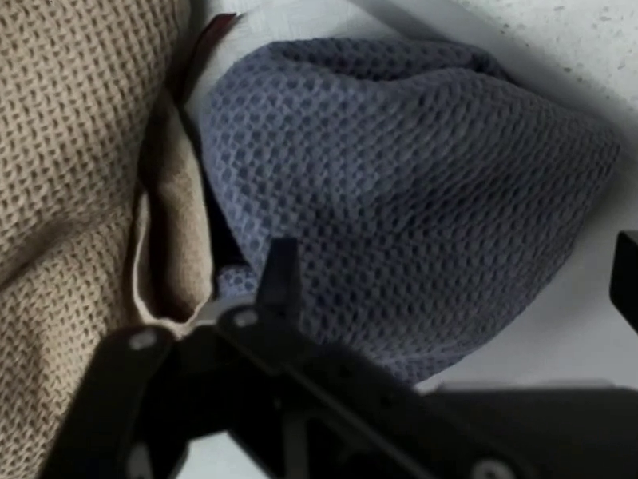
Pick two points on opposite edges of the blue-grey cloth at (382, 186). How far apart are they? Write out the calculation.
Physical size ≈ 13.9 cm
Endpoints: (211, 91), (550, 279)
Size in the image = √((550 − 211)² + (279 − 91)²) = 388 px
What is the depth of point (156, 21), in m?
0.206
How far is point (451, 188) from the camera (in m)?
0.191
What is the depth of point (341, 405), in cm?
8.4
